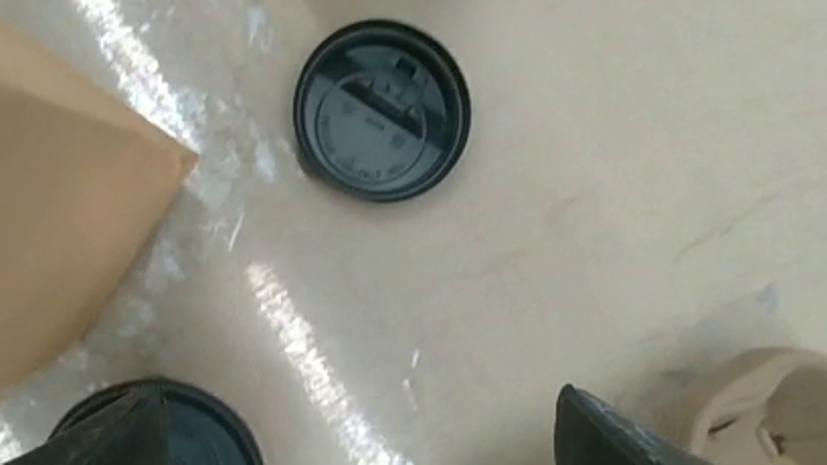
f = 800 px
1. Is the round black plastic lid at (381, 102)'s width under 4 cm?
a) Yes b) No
b) No
